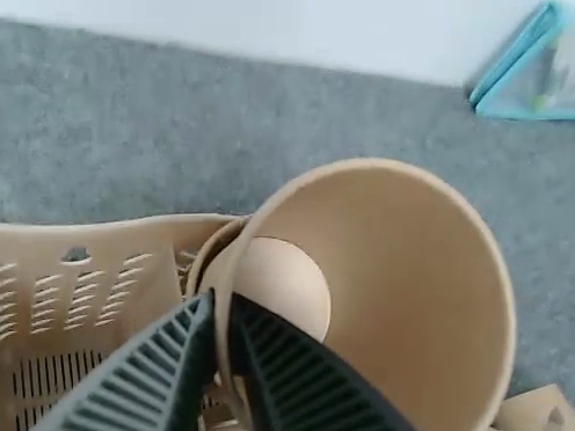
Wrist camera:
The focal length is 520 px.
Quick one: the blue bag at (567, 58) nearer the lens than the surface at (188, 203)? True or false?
False
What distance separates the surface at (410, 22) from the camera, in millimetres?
476 millimetres
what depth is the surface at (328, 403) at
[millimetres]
92 millimetres
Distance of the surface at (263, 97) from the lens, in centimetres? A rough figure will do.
45 centimetres
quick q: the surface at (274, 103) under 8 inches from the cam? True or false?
False
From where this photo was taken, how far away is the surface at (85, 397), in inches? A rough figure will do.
4 inches
